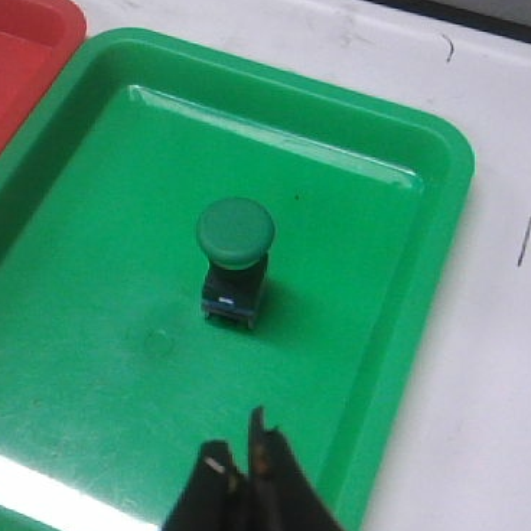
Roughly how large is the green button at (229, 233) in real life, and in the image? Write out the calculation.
Physical span ~ 3.6 cm
Opposite edges: (196, 233), (273, 233)
Apparent span = 273 - 196 = 77 px
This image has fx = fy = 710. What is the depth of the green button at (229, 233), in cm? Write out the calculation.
Depth = focal length * physical span / apparent span = 710 * 3.6 / 77 = 33.2 cm
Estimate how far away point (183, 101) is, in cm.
47.5
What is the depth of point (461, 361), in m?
0.388
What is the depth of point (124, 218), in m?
0.430
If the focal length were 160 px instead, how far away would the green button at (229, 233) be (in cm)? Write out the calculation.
Depth = focal length * physical span / apparent span = 160 * 3.6 / 77 = 7.5 cm
